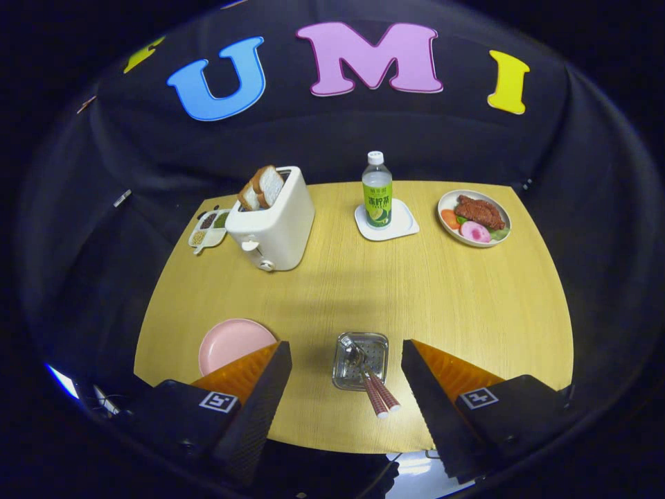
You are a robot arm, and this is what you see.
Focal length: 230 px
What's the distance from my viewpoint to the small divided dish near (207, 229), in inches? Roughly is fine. 27 inches, roughly.
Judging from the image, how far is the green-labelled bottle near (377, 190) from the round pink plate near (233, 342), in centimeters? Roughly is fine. Approximately 48 centimeters.
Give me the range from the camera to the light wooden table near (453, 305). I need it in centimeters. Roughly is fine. It's 37 centimeters away.
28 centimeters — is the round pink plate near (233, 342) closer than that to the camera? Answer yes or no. No.
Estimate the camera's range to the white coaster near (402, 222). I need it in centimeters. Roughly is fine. Depth: 54 centimeters.
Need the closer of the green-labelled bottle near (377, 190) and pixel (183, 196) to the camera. Pretty sure it's the green-labelled bottle near (377, 190).
